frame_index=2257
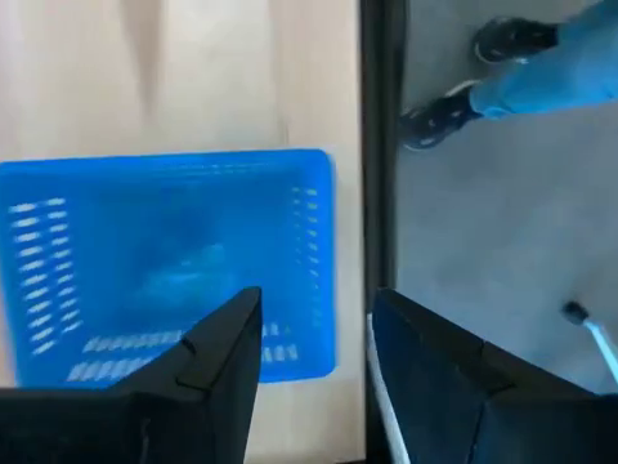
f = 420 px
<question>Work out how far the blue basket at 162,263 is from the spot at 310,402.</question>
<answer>0.136 meters</answer>
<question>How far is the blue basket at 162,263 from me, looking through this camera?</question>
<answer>0.247 meters</answer>
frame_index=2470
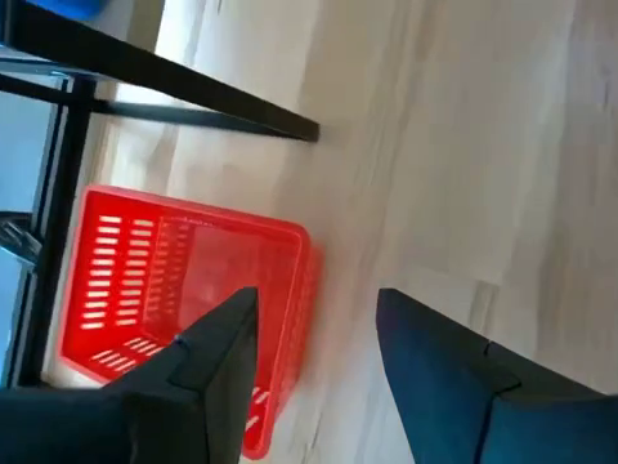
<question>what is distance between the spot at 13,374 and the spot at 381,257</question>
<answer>0.311 meters</answer>
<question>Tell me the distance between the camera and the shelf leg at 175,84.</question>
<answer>0.137 meters</answer>
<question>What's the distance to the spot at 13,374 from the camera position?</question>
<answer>0.323 meters</answer>
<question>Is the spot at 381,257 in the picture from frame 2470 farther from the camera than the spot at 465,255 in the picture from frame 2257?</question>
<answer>no</answer>
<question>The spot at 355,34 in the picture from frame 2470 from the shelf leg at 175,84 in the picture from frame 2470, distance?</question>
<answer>0.146 meters</answer>
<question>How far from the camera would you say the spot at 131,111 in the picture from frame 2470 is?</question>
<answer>0.308 meters</answer>
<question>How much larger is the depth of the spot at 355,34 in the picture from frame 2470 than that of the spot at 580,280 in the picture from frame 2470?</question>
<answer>0.048 meters</answer>
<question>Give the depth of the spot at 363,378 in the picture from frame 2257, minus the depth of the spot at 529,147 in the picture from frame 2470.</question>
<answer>0.078 meters</answer>
